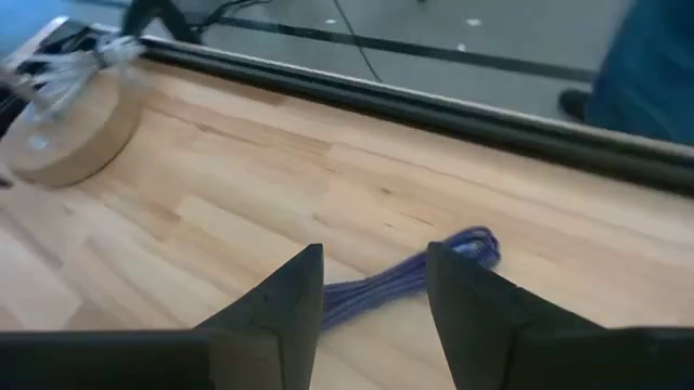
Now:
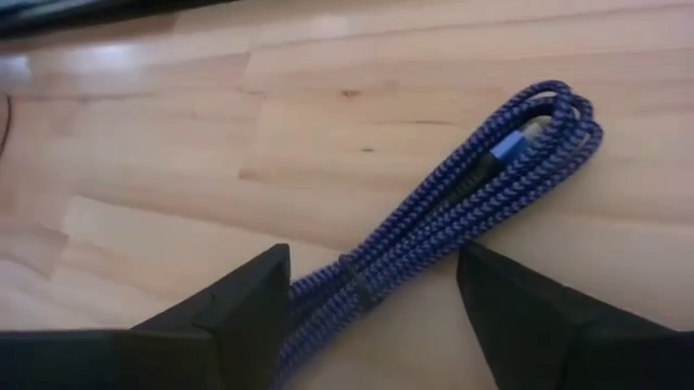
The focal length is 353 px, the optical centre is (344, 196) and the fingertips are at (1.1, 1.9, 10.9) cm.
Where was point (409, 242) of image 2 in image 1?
[404, 279]
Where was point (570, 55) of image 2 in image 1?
[500, 212]
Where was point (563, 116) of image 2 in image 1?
[487, 244]
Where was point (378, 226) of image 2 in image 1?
[389, 268]
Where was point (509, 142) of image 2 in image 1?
[462, 247]
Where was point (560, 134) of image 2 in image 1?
[484, 252]
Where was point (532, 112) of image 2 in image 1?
[474, 238]
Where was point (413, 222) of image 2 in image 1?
[407, 271]
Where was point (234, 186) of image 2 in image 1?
[307, 222]
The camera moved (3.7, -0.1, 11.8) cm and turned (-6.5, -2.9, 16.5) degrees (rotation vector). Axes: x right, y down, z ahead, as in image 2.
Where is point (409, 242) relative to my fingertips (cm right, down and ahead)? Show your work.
Match in image 1: (404, 279)
Lens distortion: small, but the shift is too small to rely on once the turn is undone
Estimated depth ≈ 10.9 cm
Right of the camera = (x - centre x) · depth / focal length = (409 - 344) · 10.9 / 353 = 2.0 cm
Down from the camera = (y - centre y) · depth / focal length = (242 - 196) · 10.9 / 353 = 1.4 cm
From the fingertips = (right, down, depth) - fingertips = (2.0, 1.4, 10.9) - (1.1, 1.9, 10.9) = (0.9, -0.5, 0.0) cm
Would the fingertips close on that exact spot? yes
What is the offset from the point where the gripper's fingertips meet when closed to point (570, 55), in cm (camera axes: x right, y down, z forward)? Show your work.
Match in image 1: (500, 212)
Lens distortion: small
With the camera's turn undone = (500, 212) rotated by (6.5, 2.9, -16.5) degrees = (515, 123)
Parallax in y = 123 - 55 = 68 px
Pixels from centre = 123 - 196 = -73 px
Depth = (focal length · move down - pixels from centre · move ahead) / parallax = (353 · (-0.1) - (-73) · 11.8) / 68 = (-35.3 - (-861.4)) / 68 = 826.1 / 68 = 12.1 cm
Right of the camera ≈ 7.9 cm
Down from the camera ≈ -4.9 cm
From the fingertips = (right, down, depth) - fingertips = (7.9, -4.9, 12.1) - (1.1, 1.9, 10.9) = (6.8, -6.8, 1.2) cm
Would the fingertips close on that exact spot? no
